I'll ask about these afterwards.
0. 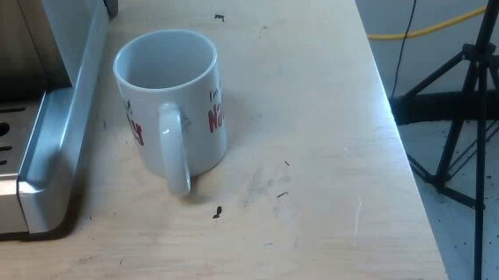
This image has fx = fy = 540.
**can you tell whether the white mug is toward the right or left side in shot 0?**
left

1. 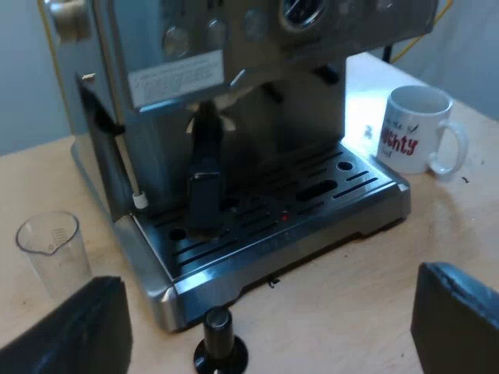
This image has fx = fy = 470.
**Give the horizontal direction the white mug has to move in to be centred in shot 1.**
left

